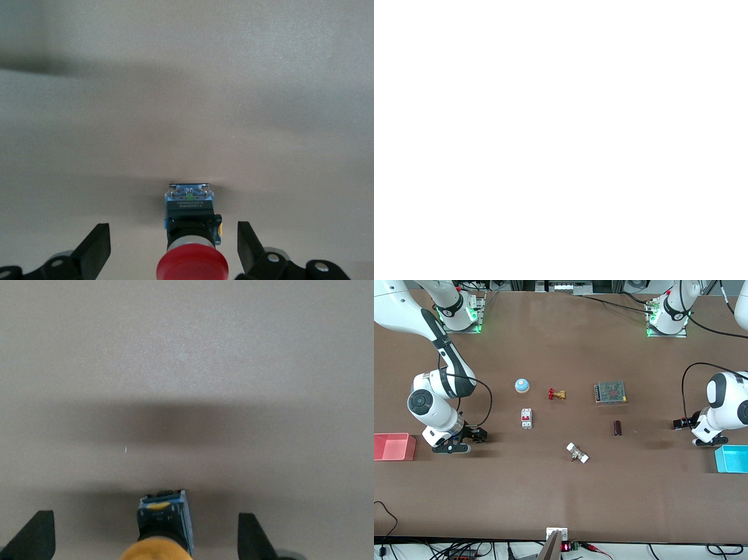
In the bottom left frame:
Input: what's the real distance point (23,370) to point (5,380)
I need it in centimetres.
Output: 1.5 centimetres
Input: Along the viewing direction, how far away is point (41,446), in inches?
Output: 8.4 inches
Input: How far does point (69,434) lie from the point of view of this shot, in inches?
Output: 8.4 inches
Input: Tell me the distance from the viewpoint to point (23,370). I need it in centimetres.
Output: 20.8 centimetres
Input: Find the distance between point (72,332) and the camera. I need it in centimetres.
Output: 20.5 centimetres
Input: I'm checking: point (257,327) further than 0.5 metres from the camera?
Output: no
